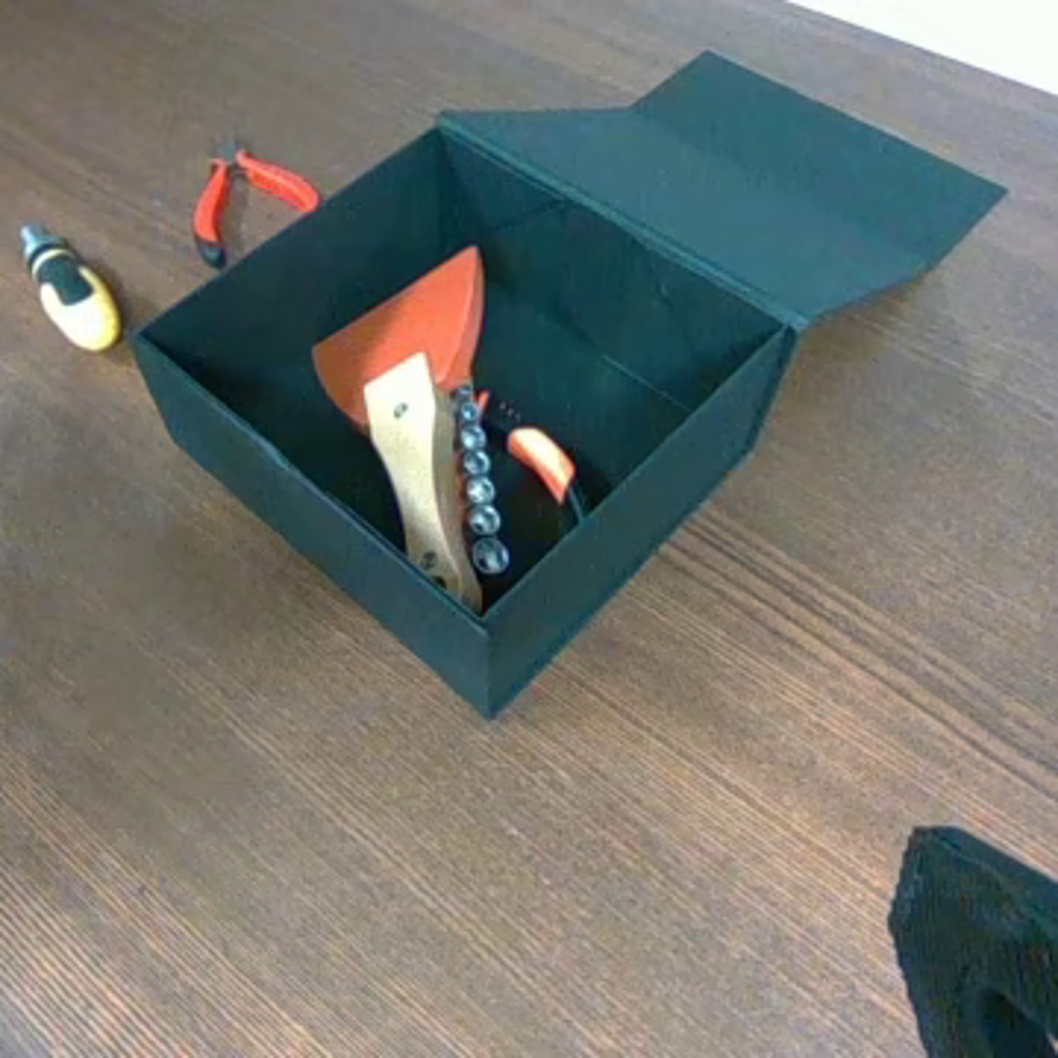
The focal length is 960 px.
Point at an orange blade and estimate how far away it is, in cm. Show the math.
Position in the image: (424, 321)
Opposite edges: (332, 401), (483, 304)
Apparent size = √((483 - 332)² + (401 - 304)²) = 179 px
Real size ≈ 8.4 cm
Depth = focal length · real size / apparent size = 960 · 8.4 / 179 = 45.1 cm
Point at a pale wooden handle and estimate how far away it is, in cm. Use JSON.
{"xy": [412, 424], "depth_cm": 40.8}
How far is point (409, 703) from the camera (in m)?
0.383
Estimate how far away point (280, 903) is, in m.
0.345
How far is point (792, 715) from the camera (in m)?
0.374
